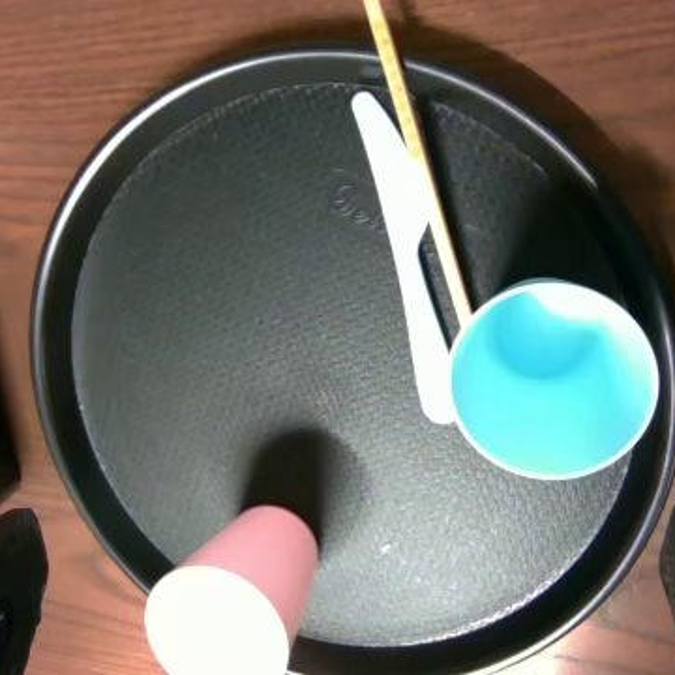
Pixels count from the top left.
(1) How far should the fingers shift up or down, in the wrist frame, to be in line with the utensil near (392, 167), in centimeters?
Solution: Up by 2.1 centimetres
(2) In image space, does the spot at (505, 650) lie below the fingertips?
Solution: Yes
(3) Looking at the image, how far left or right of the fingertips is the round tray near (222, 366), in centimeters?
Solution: Left by 7.8 centimetres
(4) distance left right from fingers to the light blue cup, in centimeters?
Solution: Right by 9.8 centimetres
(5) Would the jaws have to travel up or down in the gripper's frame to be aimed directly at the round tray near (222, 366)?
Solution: Down
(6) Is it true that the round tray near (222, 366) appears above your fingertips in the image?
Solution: Yes
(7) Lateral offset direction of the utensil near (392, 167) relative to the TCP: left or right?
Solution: Right
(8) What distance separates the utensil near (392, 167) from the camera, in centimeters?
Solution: 29.9 centimetres
